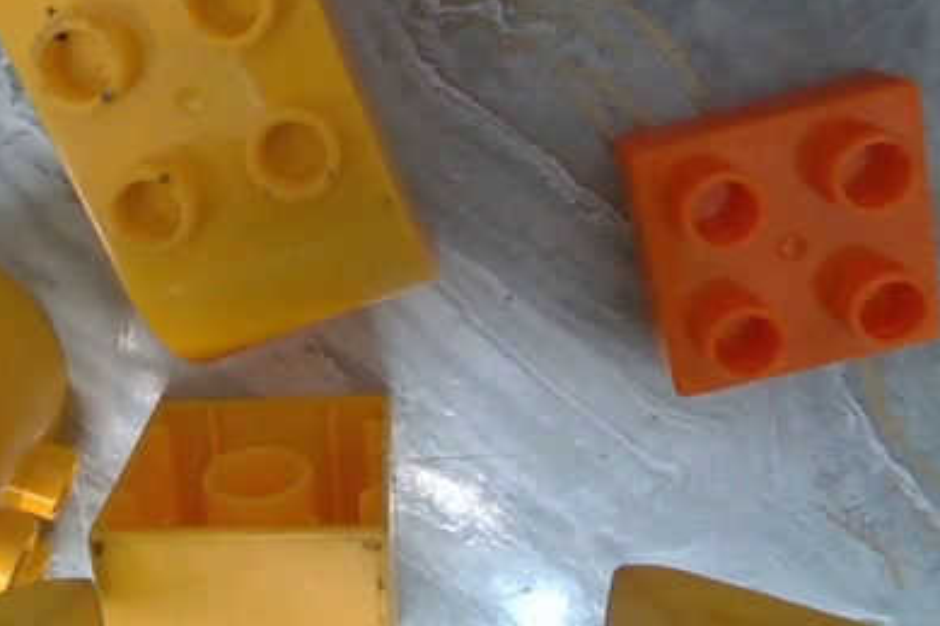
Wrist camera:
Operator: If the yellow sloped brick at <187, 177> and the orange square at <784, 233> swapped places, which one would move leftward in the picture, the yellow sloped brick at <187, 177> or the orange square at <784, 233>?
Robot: the orange square
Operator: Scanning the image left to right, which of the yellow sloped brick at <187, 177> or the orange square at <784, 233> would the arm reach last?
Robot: the orange square
